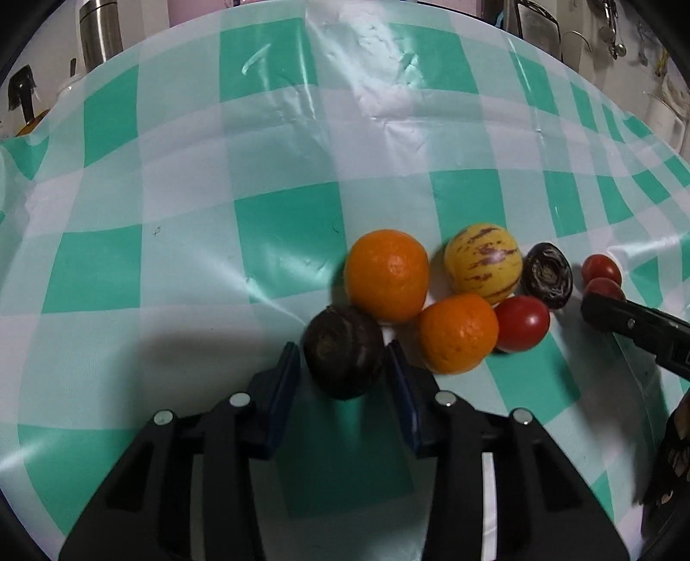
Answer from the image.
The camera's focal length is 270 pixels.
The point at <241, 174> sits 12 centimetres from the camera.
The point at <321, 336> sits 11 centimetres from the camera.
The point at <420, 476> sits 9 centimetres from the camera.
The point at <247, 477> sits 5 centimetres from the camera.
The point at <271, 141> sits 12 centimetres from the camera.
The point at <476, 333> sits 10 centimetres from the camera.
